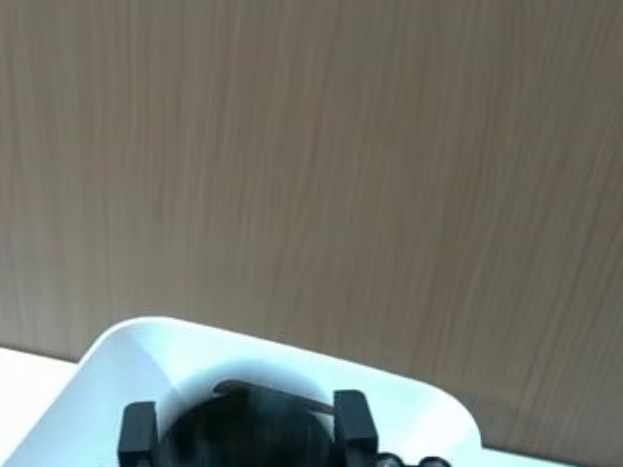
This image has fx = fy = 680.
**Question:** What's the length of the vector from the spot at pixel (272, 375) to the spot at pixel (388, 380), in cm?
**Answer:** 6.2 centimeters

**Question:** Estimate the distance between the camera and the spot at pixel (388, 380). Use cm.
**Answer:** 34.2 centimeters

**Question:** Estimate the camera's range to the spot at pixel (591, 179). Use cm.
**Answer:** 36.8 centimeters

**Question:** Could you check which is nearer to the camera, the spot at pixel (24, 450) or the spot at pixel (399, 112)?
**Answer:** the spot at pixel (24, 450)

